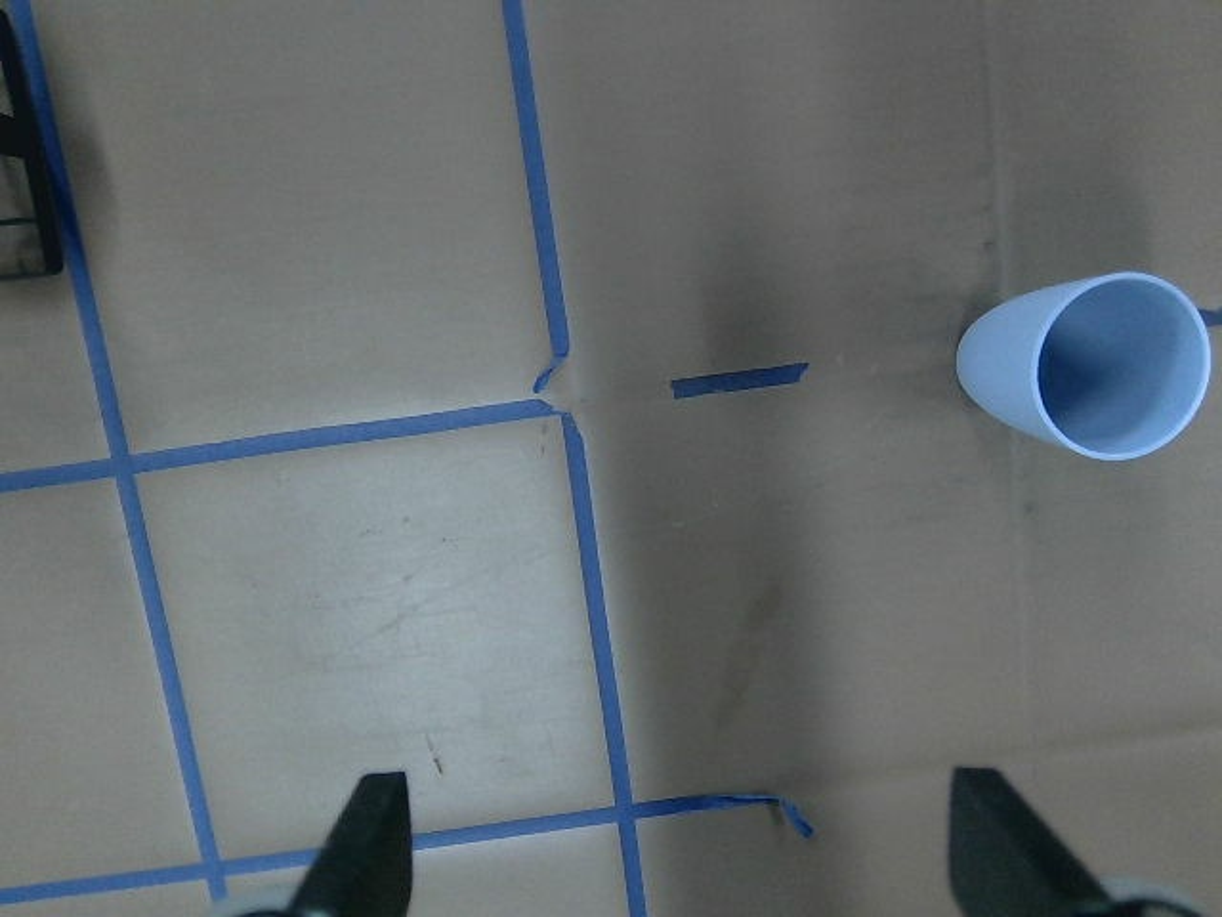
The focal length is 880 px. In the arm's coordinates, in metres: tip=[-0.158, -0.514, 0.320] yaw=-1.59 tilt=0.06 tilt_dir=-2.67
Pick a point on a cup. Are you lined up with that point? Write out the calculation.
Cup: at (1093, 363)
Where the gripper would land: (622, 474)
Offset right in the picture ≈ 0.236 m
Offset up in the picture ≈ 0.060 m
Picture right, in the arm's axes = (cos(yaw), sin(yaw)) = (cos(-1.59), sin(-1.59)) = (-0.019, -1.000)
Picture up, in the arm's axes = (-sin(yaw), cos(yaw)) = (1.000, -0.019)
Move = offset right × picture right + offset up × picture up = 0.236 × (-0.019, -1.000) + 0.060 × (1.000, -0.019) = (0.056, -0.237) m
New position = tip + move = (-0.158, -0.514) + (0.056, -0.237) = (-0.102, -0.751) m
Length of the move = √(0.056² + (-0.237)²) = 0.244 m
Lined up (within 0.02 m)? 0.244 ≥ 0.02, so no
